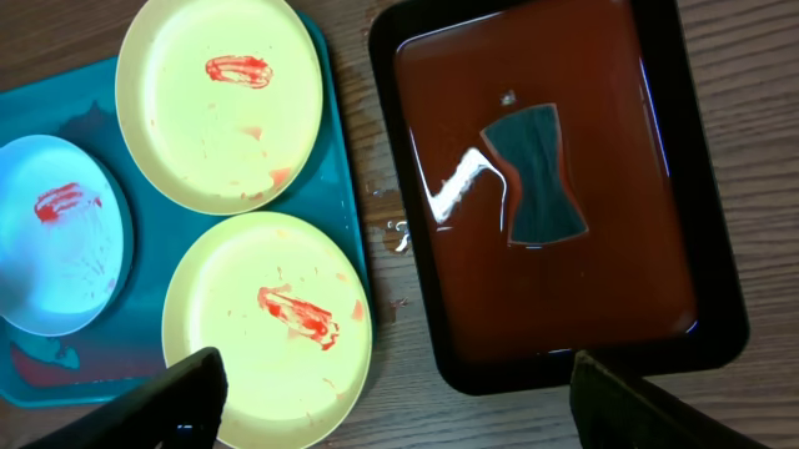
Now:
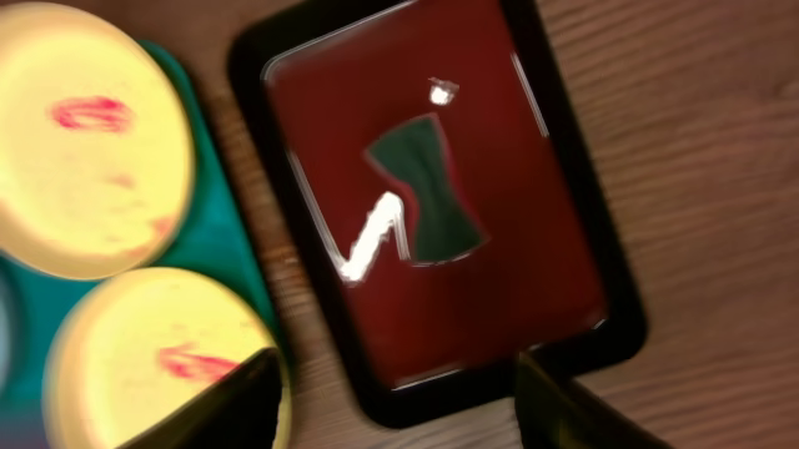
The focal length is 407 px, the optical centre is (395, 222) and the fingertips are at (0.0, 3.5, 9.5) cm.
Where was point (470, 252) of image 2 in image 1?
[568, 240]
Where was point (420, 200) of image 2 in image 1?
[526, 184]
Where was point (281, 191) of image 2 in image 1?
[395, 159]
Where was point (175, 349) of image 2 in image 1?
[274, 290]
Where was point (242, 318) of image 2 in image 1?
[339, 270]
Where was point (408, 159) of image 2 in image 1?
[525, 143]
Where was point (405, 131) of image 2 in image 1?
[526, 117]
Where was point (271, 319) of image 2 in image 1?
[364, 277]
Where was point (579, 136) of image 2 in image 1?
[705, 143]
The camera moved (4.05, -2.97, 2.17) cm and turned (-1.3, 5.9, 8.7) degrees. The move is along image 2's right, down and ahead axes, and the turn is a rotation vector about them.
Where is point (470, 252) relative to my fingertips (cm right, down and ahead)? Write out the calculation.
Same point in image 1: (568, 240)
Lens distortion: small
With the camera's turn undone = (568, 240) rotated by (1.3, -5.9, -8.7) degrees = (521, 208)
Disparity in x = 521 - 470 = 51 px
Pixels from centre = 521 - 395 = 126 px
Depth = (focal length * move right - pixels from centre * move ahead) / disparity = (407 * 4.05 - 126 * 2.17) / 51 = (1648.35 - 273.42) / 51 = 1374.93 / 51 = 27.0 cm
Right of the camera = (x - centre x) * depth / focal length = (470 - 395) * 27.0 / 407 = 5.0 cm
Down from the camera = (y - centre y) * depth / focal length = (252 - 222) * 27.0 / 407 = 2.0 cm
From the fingertips = (right, down, depth) - fingertips = (5.0, 2.0, 27.0) - (0.0, 3.5, 9.5) = (5.0, -1.5, 17.5) cm
Would closing now pinch that exact spot? no
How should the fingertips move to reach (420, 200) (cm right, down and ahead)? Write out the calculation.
Same point in image 1: (526, 184)
Lens distortion: small
With the camera's turn undone = (526, 184) rotated by (1.3, -5.9, -8.7) degrees = (474, 160)
Disparity in x = 474 - 420 = 54 px
Pixels from centre = 474 - 395 = 79 px
Depth = (focal length * move right - pixels from centre * move ahead) / disparity = (407 * 4.05 - 79 * 2.17) / 54 = (1648.35 - 171.43) / 54 = 1476.92 / 54 = 27.4 cm
Right of the camera = (x - centre x) * depth / focal length = (420 - 395) * 27.4 / 407 = 1.7 cm
Down from the camera = (y - centre y) * depth / focal length = (200 - 222) * 27.4 / 407 = -1.5 cm
From the fingertips = (right, down, depth) - fingertips = (1.7, -1.5, 27.4) - (0.0, 3.5, 9.5) = (1.7, -5.0, 17.9) cm
Would closing now pinch that exact spot? no
